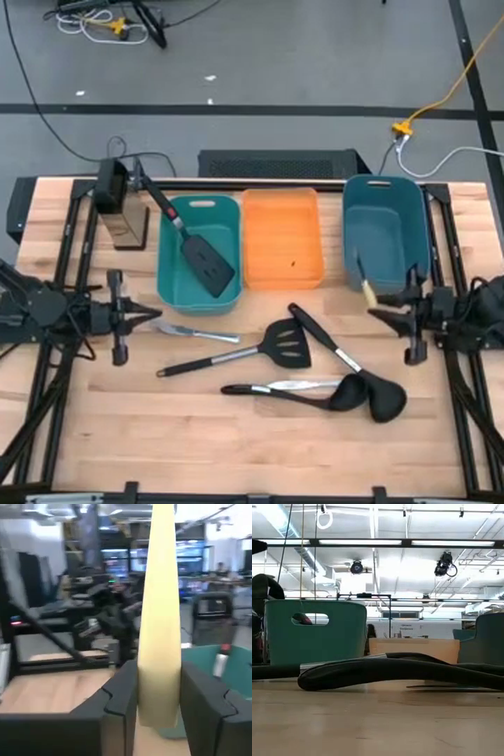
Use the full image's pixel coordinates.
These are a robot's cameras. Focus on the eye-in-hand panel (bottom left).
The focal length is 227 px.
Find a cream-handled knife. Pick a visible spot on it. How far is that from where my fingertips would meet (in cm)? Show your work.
Where the fingertips would meet: pixel (161, 669), depth ≈ 10.9 cm
Cream-handled knife: pixel (158, 602), depth ≈ 9.8 cm
Forward = object depth - fingertip depth = 9.8 - 10.9 = -1.1 cm
Right of the fingertips ≈ -0.2 cm
Down from the fingertips ≈ -3.1 cm
Total distance = √(forward² + right² + down²) = √((-1.1)² + (-0.2)² + (-3.1)²) = 3.3 cm
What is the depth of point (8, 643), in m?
0.685
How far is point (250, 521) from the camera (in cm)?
494.9
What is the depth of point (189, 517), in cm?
504.0
